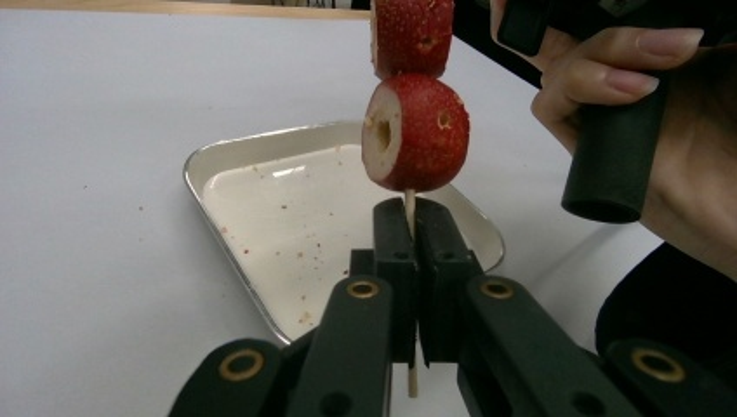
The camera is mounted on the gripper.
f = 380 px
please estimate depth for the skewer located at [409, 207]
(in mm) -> Approximately 95 millimeters
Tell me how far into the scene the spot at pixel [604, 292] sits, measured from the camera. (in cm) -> Approximately 24.4 centimeters
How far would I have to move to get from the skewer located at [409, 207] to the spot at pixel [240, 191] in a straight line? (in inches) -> Approximately 6.0 inches
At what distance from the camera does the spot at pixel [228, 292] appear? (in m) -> Approximately 0.176 meters
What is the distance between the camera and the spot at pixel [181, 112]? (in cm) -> Approximately 26.7 centimeters
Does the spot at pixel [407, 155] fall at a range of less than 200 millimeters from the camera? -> Yes
